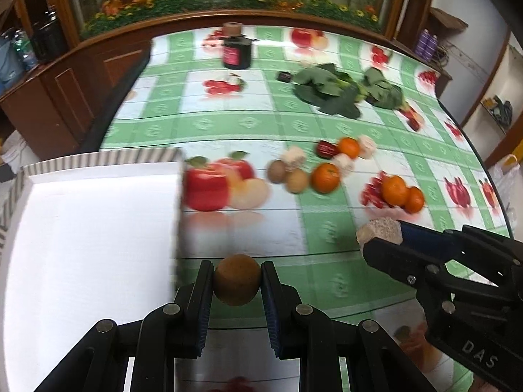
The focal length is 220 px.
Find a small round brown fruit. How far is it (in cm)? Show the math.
Location: (237, 273)
Opposite edges: (237, 254), (237, 306)
Size in the image = 306 - 254 = 52 px
Physical size ~ 2.8 cm
Distance = focal length * physical size / size in the image = 220 * 2.8 / 52 = 11.8 cm
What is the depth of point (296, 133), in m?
0.263
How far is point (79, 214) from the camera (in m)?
0.192
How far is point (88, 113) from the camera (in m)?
1.045
